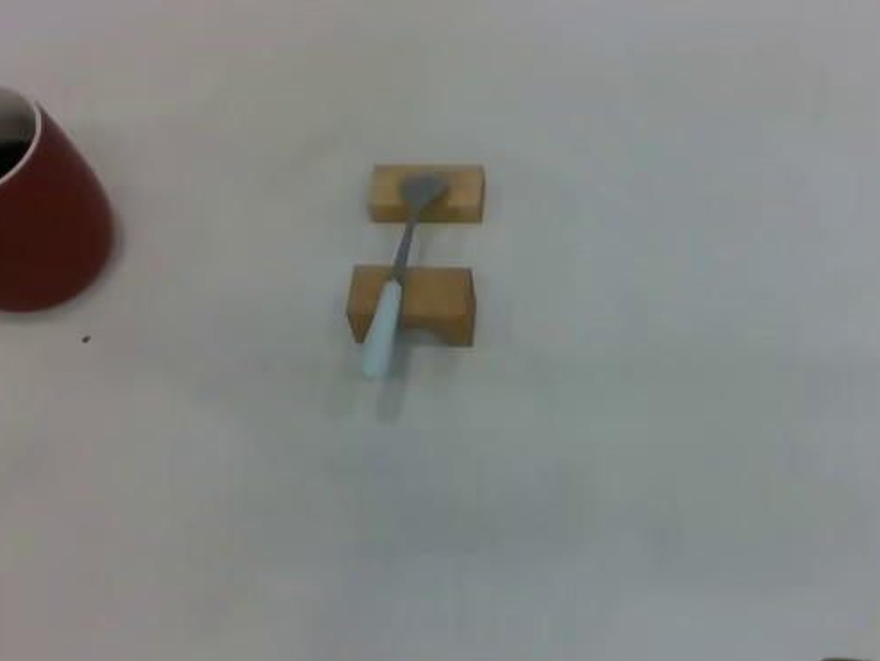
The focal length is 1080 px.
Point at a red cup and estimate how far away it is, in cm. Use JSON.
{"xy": [25, 222], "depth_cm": 53.0}
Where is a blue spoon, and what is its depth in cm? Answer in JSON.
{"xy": [393, 295], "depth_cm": 52.5}
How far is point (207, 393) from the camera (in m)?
0.55
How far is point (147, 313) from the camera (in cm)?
57.7
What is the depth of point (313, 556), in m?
0.51
